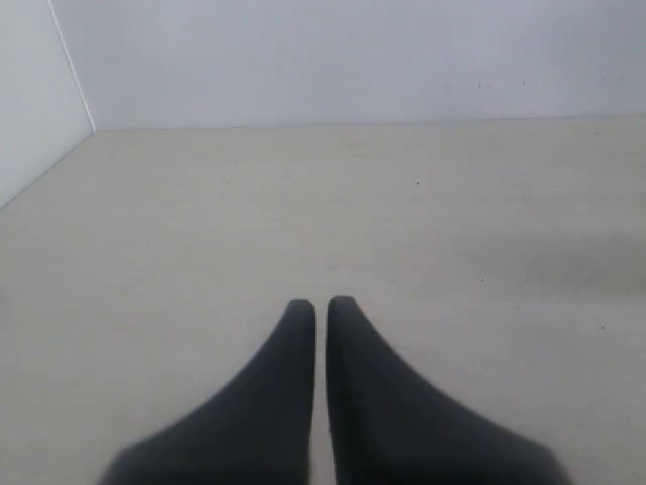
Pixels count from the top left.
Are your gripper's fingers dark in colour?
Yes, they're dark.
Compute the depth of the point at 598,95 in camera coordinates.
607 millimeters.
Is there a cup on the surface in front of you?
No, there is no cup on the surface.
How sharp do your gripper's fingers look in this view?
They look blurry and out of focus, especially toward the bottom of the photo.
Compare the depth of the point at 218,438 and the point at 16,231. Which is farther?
The point at 16,231.
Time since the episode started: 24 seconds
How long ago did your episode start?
The episode started 24 seconds ago.
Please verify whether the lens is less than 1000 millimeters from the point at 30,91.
Yes.
